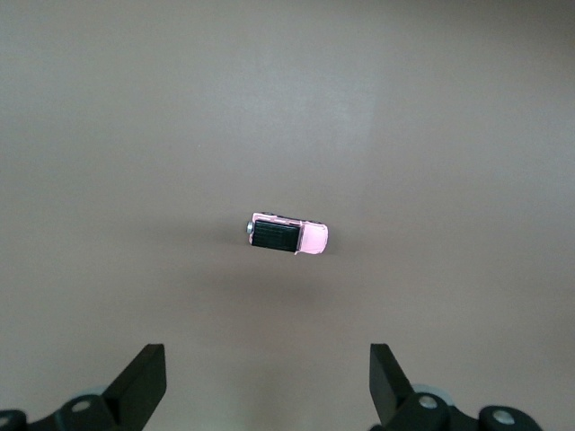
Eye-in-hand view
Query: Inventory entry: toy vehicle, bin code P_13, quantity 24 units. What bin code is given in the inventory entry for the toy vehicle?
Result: The bin code given is P_13.
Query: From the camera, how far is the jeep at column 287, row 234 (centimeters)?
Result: Depth: 54.0 centimeters.
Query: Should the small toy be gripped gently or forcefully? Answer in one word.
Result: Gently
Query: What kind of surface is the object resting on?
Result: It is resting on a plain, smooth greyish-beige surface.
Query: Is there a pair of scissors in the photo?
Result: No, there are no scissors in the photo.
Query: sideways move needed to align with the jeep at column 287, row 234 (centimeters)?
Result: About 0.6 centimeters to the right.
